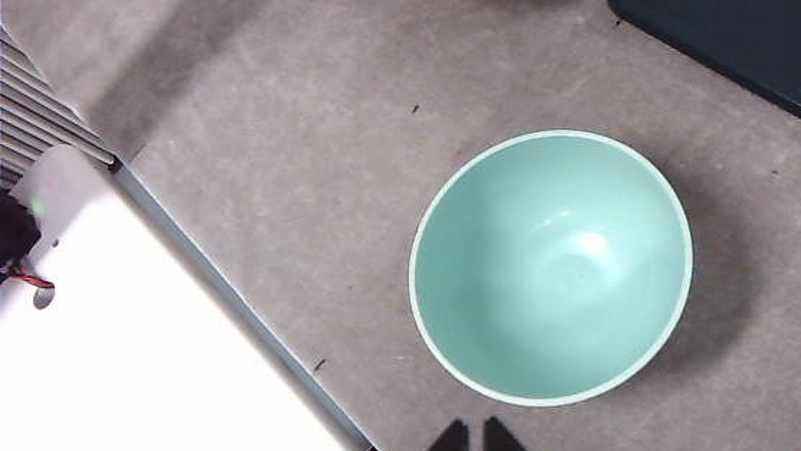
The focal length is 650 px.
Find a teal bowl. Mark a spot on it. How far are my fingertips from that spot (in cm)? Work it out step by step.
Where the fingertips would meet: pixel (477, 440), depth ≈ 12.3 cm
Teal bowl: pixel (551, 265), depth ≈ 32.2 cm
Forward = object depth - fingertip depth = 32.2 - 12.3 = 19.9 cm
Right of the fingertips ≈ 3.8 cm
Down from the fingertips ≈ -3.9 cm
Total distance = sqrt(forward^2 + right^2 + down^2) = sqrt(19.9^2 + 3.8^2 + (-3.9)^2) = 20.6 cm
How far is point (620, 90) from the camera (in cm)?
33.9
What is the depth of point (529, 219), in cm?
31.9
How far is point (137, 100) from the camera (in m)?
0.462
